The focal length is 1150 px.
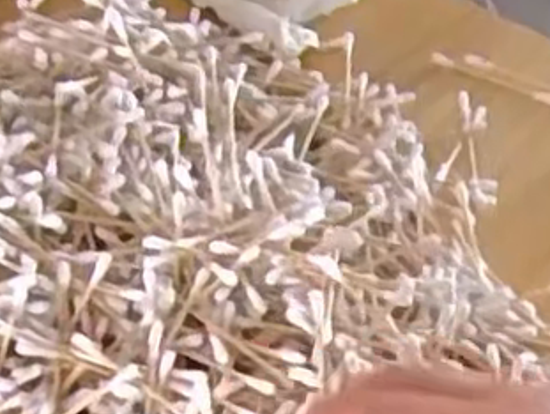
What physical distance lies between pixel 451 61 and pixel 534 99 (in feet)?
0.165

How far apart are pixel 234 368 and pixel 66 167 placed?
11.9cm

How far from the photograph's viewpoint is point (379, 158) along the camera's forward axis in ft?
1.800

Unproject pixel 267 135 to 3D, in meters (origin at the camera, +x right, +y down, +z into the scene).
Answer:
(-0.003, -0.035, 0.566)

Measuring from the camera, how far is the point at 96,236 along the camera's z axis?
1.594 feet

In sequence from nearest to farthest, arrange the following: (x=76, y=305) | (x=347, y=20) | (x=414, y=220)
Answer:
(x=76, y=305) → (x=414, y=220) → (x=347, y=20)

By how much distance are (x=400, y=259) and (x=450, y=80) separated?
0.150 meters

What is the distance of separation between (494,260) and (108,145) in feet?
0.631

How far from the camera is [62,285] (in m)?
0.459

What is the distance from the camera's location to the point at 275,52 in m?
0.622

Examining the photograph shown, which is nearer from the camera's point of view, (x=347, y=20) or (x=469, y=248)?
(x=469, y=248)

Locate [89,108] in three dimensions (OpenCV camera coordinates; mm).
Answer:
(-82, -43, 521)

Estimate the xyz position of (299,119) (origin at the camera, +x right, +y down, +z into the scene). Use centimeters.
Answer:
(1.2, -4.4, 57.6)

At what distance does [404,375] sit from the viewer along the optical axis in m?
0.352

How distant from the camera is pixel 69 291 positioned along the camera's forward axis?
1.508 feet

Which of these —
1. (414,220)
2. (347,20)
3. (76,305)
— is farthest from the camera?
(347,20)

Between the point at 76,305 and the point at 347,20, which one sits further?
the point at 347,20

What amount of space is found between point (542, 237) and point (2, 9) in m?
0.324

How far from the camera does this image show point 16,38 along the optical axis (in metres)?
0.551

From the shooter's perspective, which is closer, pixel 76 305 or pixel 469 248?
pixel 76 305

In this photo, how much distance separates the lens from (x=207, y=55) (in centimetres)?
57.7

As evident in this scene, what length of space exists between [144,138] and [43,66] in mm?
65

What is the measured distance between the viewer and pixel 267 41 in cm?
62.1
